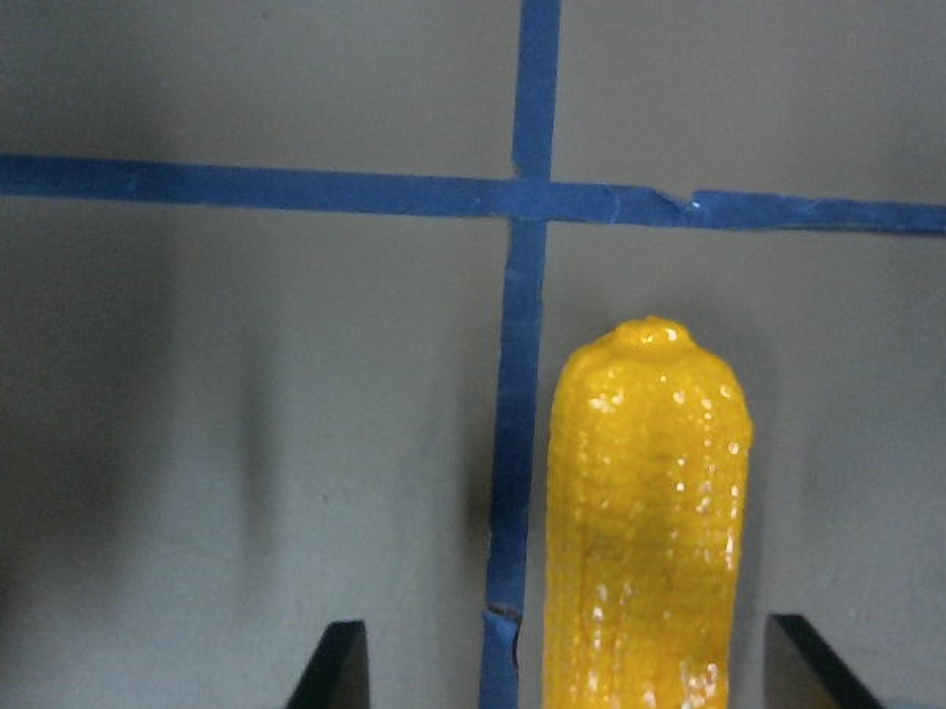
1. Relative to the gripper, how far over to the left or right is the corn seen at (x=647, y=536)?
1.7 cm right.
